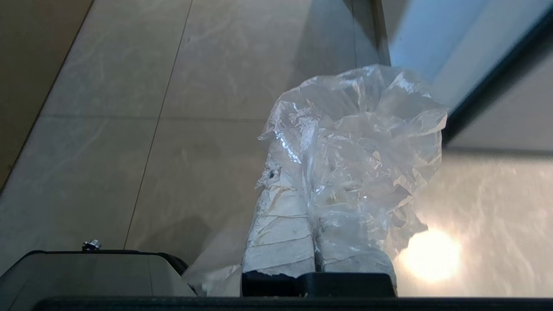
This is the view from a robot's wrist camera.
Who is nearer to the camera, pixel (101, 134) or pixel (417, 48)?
Pixel (417, 48).
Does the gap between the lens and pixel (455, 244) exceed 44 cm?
Yes.
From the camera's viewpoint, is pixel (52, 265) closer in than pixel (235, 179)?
Yes.
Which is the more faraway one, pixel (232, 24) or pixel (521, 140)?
Pixel (232, 24).
